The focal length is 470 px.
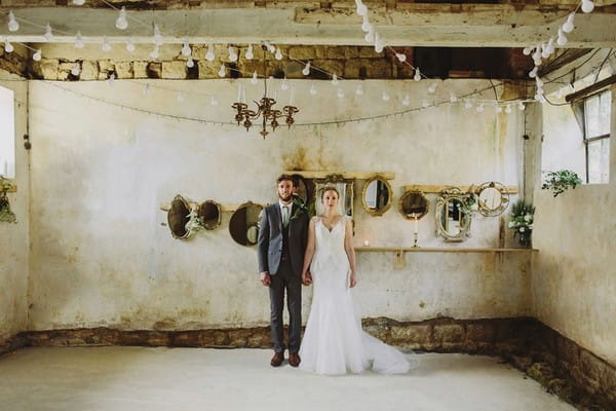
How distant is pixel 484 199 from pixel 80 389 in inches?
174

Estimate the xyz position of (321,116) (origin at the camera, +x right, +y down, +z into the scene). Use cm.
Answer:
(16, -100, 526)

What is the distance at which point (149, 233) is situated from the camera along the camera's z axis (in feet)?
17.3

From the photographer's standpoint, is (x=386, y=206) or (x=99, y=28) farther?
(x=386, y=206)

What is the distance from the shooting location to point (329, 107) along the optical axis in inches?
207

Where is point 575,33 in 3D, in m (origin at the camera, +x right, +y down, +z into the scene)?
(1.99, -1.28, 3.47)

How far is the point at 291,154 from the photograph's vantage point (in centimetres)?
525

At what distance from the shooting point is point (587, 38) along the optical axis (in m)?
3.47

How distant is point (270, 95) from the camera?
5.27 metres

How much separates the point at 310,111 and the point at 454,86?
5.42 feet

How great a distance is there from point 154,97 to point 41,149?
1.39 metres

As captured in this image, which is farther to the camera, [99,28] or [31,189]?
[31,189]

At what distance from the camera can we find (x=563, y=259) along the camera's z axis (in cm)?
460

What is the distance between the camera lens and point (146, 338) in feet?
17.2

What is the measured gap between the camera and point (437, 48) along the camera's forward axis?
575 centimetres

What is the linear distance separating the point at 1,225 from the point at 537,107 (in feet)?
19.1

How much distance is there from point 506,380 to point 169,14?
166 inches

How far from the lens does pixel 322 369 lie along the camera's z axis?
427cm

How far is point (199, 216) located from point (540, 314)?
12.7 ft

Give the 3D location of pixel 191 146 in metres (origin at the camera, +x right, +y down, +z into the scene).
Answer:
(-1.31, -0.66, 5.25)
